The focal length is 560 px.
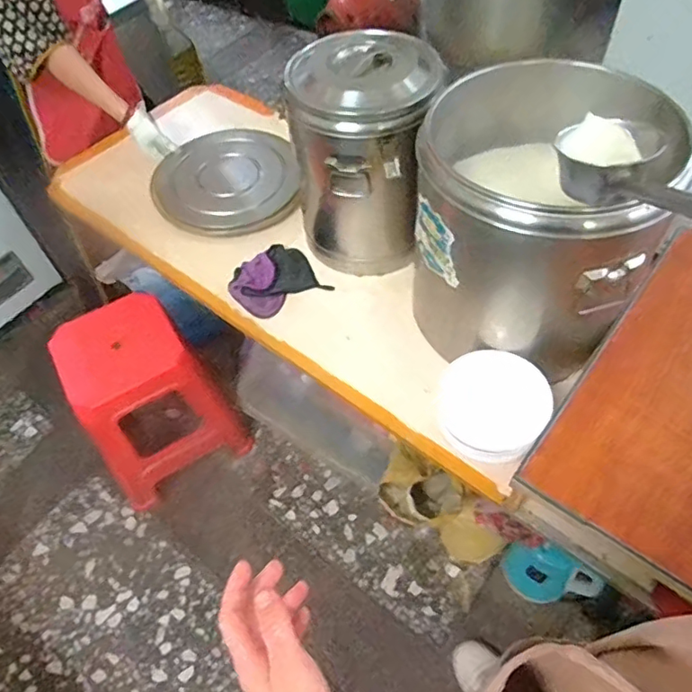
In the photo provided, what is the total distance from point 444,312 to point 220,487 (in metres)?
0.981

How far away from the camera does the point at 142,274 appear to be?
1591mm

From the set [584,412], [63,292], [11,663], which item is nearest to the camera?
[584,412]

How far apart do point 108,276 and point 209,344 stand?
34.4 centimetres

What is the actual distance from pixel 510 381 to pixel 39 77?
1.187 meters

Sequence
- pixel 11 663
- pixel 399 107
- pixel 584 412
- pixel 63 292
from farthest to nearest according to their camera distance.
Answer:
pixel 63 292, pixel 11 663, pixel 399 107, pixel 584 412

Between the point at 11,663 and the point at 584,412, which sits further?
the point at 11,663

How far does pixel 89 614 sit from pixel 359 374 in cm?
101.7

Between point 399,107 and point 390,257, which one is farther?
point 390,257

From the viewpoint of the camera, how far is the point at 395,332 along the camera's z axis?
1114 millimetres

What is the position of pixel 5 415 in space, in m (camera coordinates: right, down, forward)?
(-1.096, 0.224, 1.794)

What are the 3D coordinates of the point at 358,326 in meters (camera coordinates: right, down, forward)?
(0.025, -0.039, 1.129)

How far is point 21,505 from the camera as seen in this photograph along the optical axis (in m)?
1.687

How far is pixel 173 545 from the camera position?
153.4cm

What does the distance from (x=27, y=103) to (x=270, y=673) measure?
4.659ft

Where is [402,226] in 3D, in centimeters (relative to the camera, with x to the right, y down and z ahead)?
(10.7, -22.7, 106.0)

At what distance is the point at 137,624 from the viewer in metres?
1.408

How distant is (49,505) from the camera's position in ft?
5.569

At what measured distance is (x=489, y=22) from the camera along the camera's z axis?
183.4 cm

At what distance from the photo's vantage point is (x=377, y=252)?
3.723 ft

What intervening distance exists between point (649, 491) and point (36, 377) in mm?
1829

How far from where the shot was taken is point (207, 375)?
1.445 m

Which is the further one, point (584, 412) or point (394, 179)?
point (394, 179)
